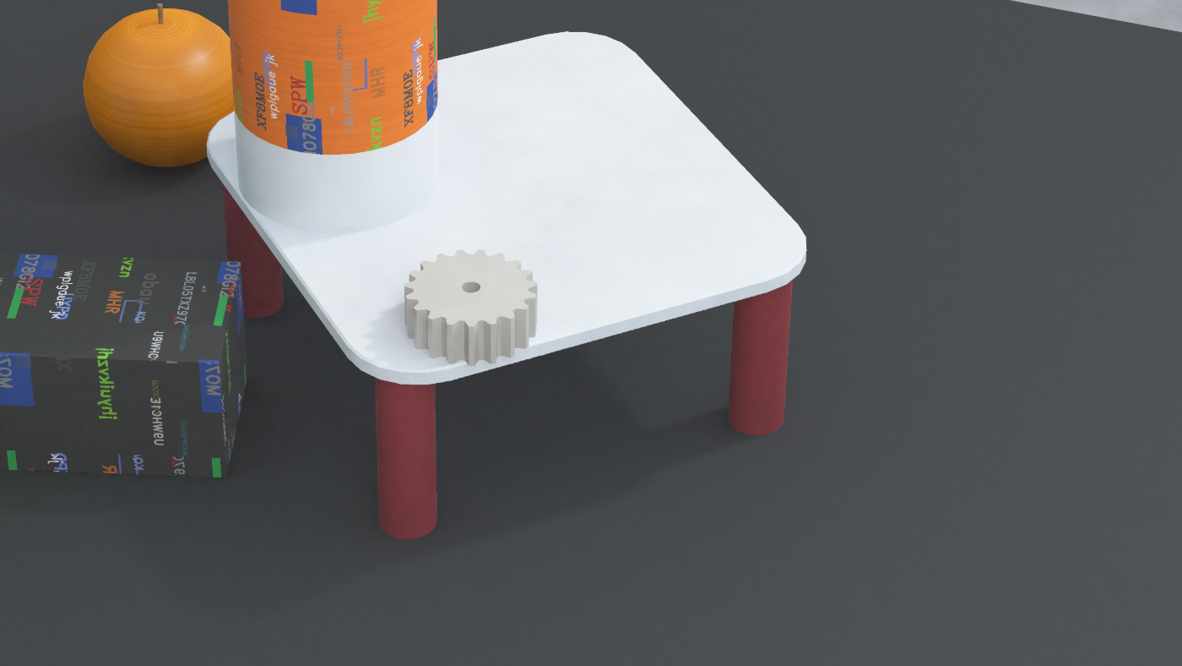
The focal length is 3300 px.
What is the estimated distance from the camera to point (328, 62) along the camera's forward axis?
53.62 inches

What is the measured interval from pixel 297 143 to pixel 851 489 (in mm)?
281

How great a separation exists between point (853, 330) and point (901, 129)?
0.17 m

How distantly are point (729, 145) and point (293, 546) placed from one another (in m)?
0.37

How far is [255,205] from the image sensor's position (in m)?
1.42

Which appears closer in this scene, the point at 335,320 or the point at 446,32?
the point at 335,320

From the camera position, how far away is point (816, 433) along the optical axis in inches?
57.36

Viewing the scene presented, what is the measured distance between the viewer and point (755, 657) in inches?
52.63

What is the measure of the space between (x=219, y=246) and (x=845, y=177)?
30.9 cm

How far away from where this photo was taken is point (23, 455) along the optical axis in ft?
4.66

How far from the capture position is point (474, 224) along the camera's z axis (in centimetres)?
142.0

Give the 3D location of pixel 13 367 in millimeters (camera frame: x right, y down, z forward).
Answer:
(-244, 14, 1393)

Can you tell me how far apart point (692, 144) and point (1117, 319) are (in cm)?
22.1

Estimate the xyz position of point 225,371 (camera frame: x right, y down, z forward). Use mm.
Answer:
(-156, 16, 1406)

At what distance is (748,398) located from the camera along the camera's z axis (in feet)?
4.74

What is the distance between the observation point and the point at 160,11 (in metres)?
1.58

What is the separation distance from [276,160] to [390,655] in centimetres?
22.0

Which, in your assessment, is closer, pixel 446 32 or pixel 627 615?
pixel 627 615

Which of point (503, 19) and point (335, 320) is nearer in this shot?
point (335, 320)

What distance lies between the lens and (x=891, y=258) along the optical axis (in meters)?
1.57

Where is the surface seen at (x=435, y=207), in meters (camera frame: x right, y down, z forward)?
(-0.068, -0.054, 1.430)
